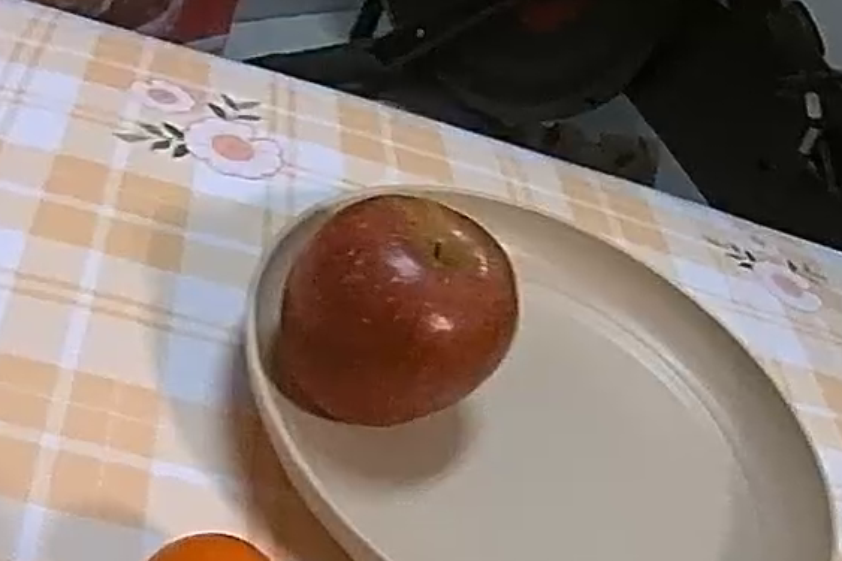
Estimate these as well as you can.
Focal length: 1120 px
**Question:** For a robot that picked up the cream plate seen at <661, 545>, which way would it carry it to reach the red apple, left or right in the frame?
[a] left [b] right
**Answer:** a

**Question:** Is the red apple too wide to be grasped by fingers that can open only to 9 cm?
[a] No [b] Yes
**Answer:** a

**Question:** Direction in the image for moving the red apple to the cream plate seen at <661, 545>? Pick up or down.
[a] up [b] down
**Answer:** b

